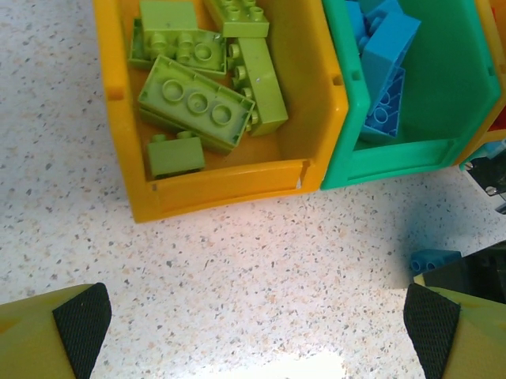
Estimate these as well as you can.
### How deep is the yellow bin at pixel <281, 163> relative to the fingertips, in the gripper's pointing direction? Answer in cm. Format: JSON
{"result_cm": 10.8}

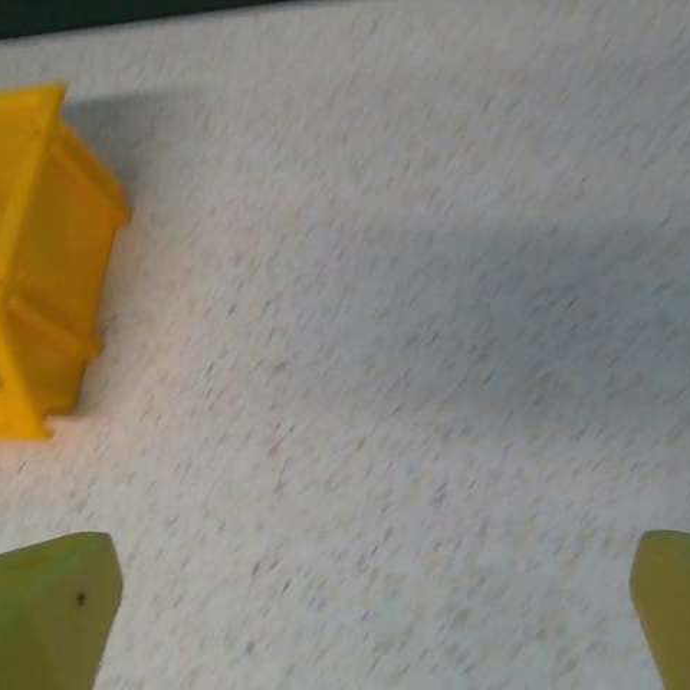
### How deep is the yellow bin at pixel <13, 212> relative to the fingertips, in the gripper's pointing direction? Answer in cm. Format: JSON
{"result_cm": 19.1}

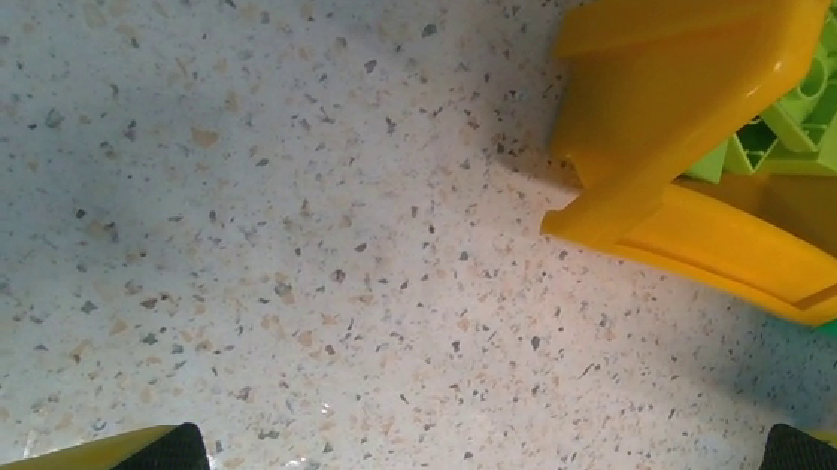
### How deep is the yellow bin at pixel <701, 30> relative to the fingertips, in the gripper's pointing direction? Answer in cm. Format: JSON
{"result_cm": 5.9}

